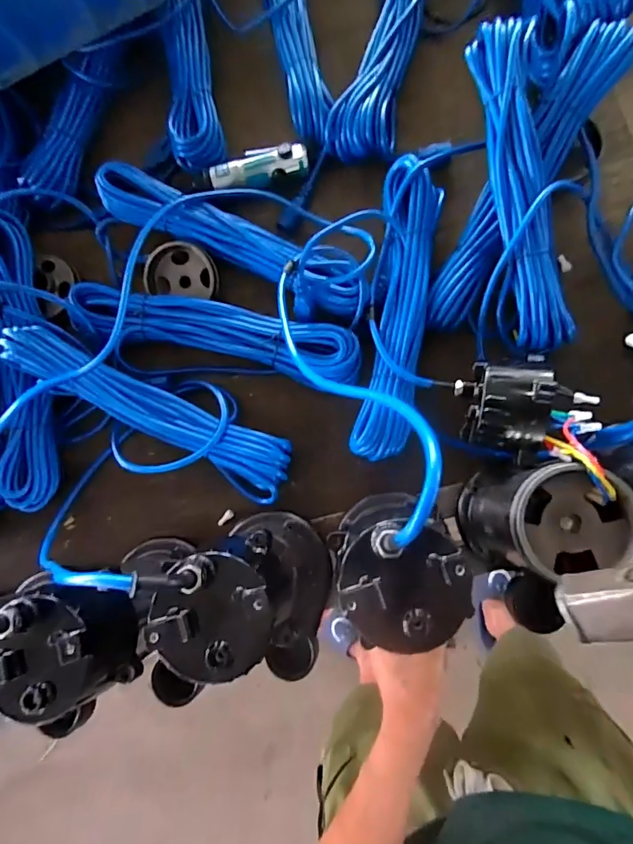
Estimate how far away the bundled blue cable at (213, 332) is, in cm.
55.3
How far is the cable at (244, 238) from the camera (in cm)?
53.6
